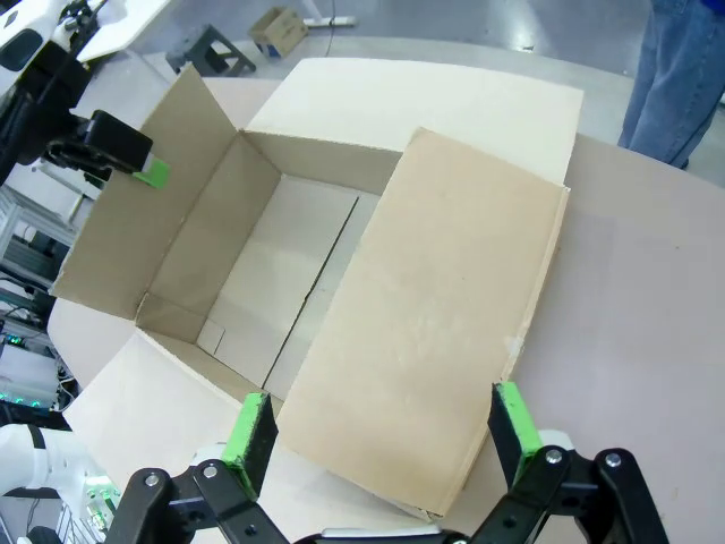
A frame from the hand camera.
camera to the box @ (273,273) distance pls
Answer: Approx. 45.5 centimetres.
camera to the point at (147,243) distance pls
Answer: Approx. 35.7 centimetres.
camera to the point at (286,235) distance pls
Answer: Approx. 46.4 centimetres.
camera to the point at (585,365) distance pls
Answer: Approx. 29.8 centimetres.
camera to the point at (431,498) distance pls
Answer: Approx. 20.8 centimetres.
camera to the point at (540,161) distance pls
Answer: Approx. 28.2 centimetres.
